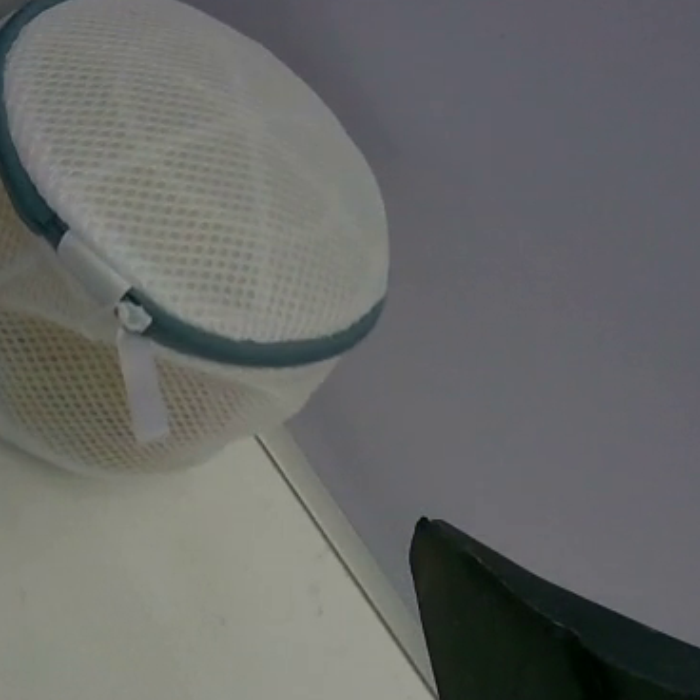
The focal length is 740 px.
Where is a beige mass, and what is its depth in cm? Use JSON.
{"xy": [52, 364], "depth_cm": 26.1}
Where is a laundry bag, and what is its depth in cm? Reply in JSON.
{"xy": [177, 185], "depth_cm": 24.0}
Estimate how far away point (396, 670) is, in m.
0.43
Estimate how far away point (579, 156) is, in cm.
27.5
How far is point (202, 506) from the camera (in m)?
0.38
